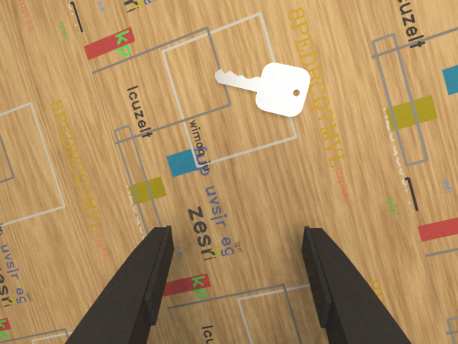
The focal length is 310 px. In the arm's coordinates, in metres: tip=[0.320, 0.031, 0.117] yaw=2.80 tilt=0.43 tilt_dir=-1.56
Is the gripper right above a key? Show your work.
Key: at (273, 87)
Where the gripper would land: (246, 218)
Offset right in the picture ~ 0.015 m
Offset up in the picture ~ 0.075 m
Picture right, in the arm's axes = (cos(yaw), sin(yaw)) = (cos(2.80), sin(2.80)) = (-0.942, 0.335)
Picture up, in the arm's axes = (-sin(yaw), cos(yaw)) = (-0.335, -0.942)
Move = offset right * picture right + offset up * picture up = 0.015 * (-0.942, 0.335) + 0.075 * (-0.335, -0.942) = (-0.039, -0.066) m
Target = tip + move = (0.320, 0.031) + (-0.039, -0.066) = (0.281, -0.035) m
Distance to move = sqrt((-0.039)**2 + (-0.066)**2) = 0.077 m
Lined up (within 0.02 m)? 0.077 >= 0.02, so no
